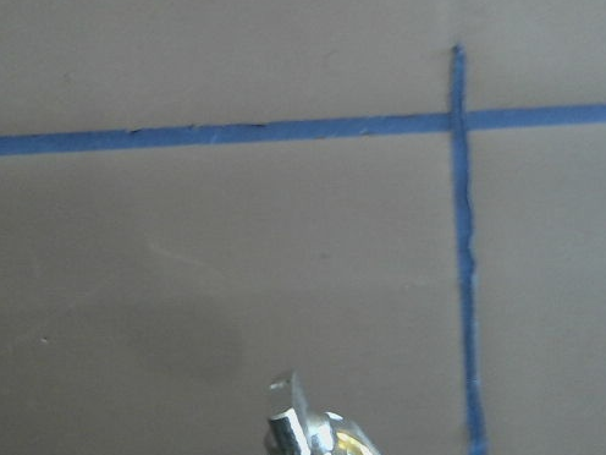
Would you say point <210, 340> sits under 15 cm away from the camera?
=> No
Would you say point <514, 209> sits under 50 cm away from the camera?
=> Yes
Would you say point <583, 147> sits under 13 cm away from the camera?
=> No
Would you say point <75, 395> sits under 60 cm away from the camera?
=> Yes
Would you say point <286, 212> sits under 21 cm away from the camera?
=> No
